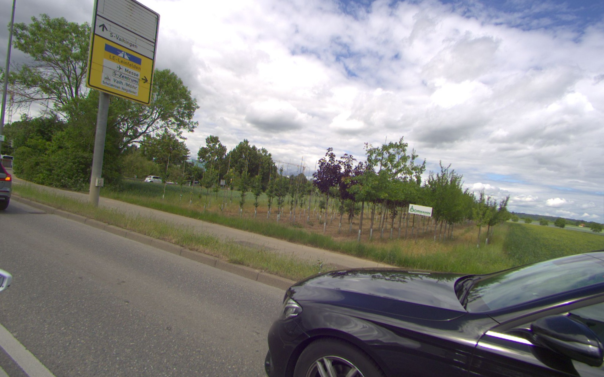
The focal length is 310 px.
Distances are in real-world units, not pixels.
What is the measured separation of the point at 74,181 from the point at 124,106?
6.74 m

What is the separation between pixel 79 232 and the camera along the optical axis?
7296 millimetres

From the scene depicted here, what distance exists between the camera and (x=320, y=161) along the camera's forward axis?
59.9ft

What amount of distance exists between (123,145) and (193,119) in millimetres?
7371

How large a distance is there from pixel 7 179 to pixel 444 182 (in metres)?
20.1

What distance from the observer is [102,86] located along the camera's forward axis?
425 inches

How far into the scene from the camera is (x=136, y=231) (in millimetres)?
7505

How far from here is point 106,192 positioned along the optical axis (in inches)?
916

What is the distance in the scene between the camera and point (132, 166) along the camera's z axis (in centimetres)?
7668

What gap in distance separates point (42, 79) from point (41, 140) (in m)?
5.96

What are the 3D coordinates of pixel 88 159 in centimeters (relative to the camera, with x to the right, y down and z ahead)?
(-1666, -279, 2408)

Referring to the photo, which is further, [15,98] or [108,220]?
[15,98]

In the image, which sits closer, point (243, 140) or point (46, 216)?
point (46, 216)

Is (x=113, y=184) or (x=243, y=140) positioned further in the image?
(x=243, y=140)

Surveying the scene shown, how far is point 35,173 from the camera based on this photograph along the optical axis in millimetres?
24181

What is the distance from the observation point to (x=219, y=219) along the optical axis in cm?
1683

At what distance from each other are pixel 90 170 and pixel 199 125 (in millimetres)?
11972

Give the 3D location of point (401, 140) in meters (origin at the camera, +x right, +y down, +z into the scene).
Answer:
(6.24, -3.47, 19.80)

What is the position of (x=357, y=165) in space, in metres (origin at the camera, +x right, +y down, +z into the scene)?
(3.76, -2.08, 21.51)

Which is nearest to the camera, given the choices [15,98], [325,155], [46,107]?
[325,155]

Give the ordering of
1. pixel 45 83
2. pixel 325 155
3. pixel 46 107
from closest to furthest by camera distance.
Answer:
pixel 325 155 < pixel 45 83 < pixel 46 107

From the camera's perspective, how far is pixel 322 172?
56.0ft

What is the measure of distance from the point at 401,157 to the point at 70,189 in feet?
80.3
